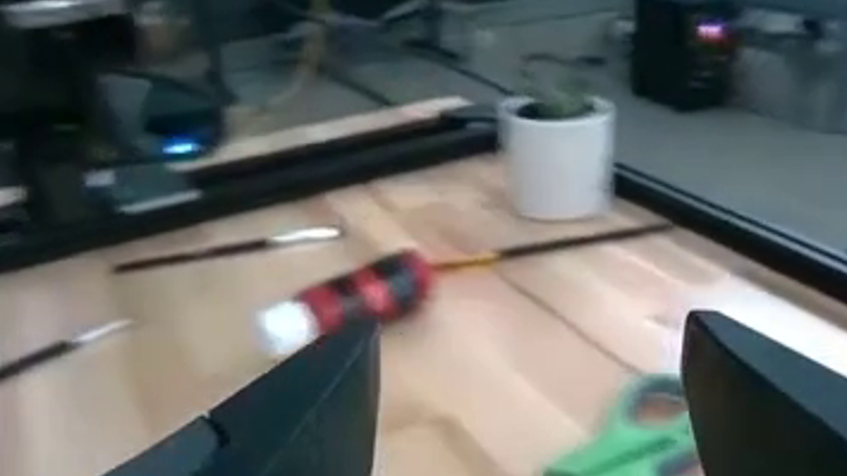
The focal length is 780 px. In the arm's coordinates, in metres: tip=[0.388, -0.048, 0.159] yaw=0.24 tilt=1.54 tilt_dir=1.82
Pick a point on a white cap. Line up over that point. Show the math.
White cap: pixel (283, 324)
Where the gripper would land: below the picture
Error right in the picture ~ -0.125 m
Error up in the picture ~ 0.257 m
Picture right, in the arm's axes = (cos(yaw), sin(yaw)) = (cos(0.24), sin(0.24)) = (0.971, 0.238)
Picture up, in the arm's axes = (-sin(yaw), cos(yaw)) = (-0.238, 0.971)
Move = error right * picture right + error up * picture up = -0.125 * (0.971, 0.238) + 0.257 * (-0.238, 0.971) = (-0.183, 0.220) m
Target = tip + move = (0.388, -0.048) + (-0.183, 0.220) = (0.205, 0.172) m
Distance to move = sqrt((-0.183)**2 + 0.220**2) = 0.286 m
Lined up already (within 0.02 m)? 0.286 >= 0.02, so no
